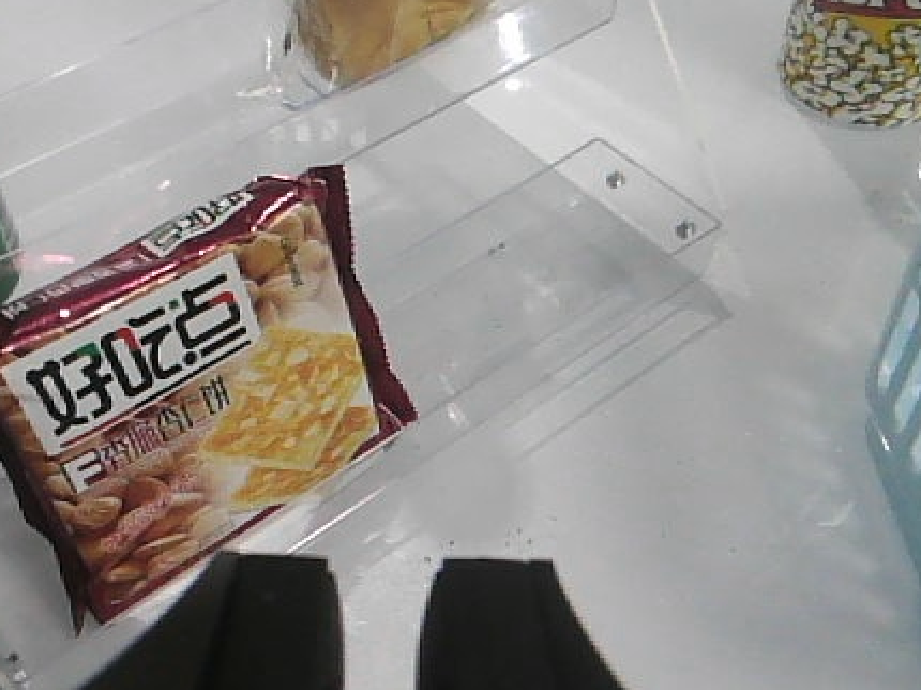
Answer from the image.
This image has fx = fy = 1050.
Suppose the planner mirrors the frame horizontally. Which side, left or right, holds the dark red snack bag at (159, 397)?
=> right
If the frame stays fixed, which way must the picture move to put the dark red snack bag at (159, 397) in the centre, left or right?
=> right
